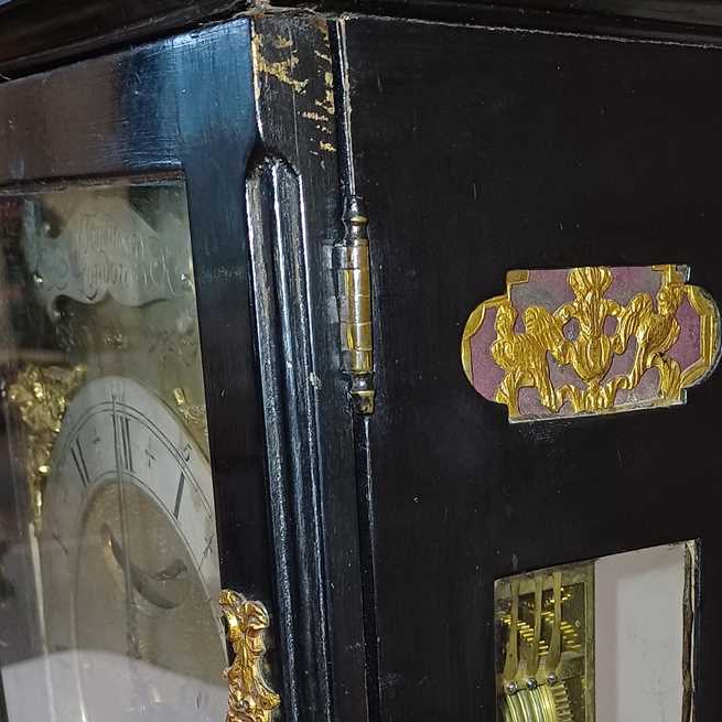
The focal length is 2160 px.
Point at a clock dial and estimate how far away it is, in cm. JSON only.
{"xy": [106, 595], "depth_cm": 62.8}
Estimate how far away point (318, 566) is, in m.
0.489
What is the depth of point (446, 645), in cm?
51.2
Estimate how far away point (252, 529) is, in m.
0.497
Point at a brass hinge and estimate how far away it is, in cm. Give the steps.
Location: (357, 305)
Endpoints: (353, 196), (363, 413)
Size in the image = √((363 − 353)² + (413 − 196)²) = 217 px
Physical size ≈ 4.8 cm
Distance from the camera = focal length × physical size ÷ size in the image = 2160 × 4.8 ÷ 217 = 47.8 cm
